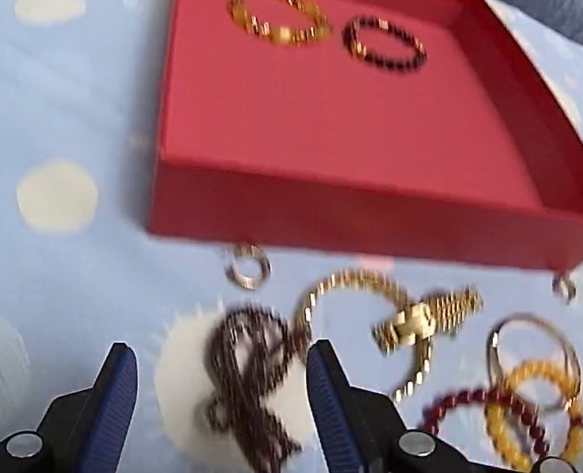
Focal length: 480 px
depth from camera for the red tray at (376, 204) -> around 17.8 cm
Tell me the distance from the viewpoint to the surface at (527, 165). -> around 30.0 cm
Which is nearer to the camera, would you say: the surface at (231, 260) or the surface at (388, 86)? -> the surface at (231, 260)
Work out how far the gold watch at (427, 319) is from the camera's viewpoint. -> around 20.1 cm
Find how much deeper the surface at (528, 181) is than the surface at (369, 257) in this image. -> around 7.9 cm
